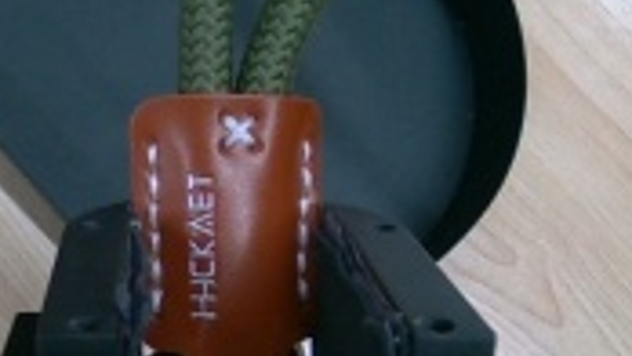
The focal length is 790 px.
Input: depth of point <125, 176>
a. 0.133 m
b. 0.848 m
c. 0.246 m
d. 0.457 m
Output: c
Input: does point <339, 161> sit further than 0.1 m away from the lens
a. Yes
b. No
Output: a
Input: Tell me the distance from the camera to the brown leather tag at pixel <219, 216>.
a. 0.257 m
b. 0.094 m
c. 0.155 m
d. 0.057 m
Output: b
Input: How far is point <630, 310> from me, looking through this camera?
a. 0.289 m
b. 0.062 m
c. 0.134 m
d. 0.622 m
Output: a
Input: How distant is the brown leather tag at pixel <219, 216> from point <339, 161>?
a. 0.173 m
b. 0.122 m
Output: a
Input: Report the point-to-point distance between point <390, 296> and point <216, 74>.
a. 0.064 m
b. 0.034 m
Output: b
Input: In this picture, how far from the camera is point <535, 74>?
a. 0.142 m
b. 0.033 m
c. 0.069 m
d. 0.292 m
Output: d
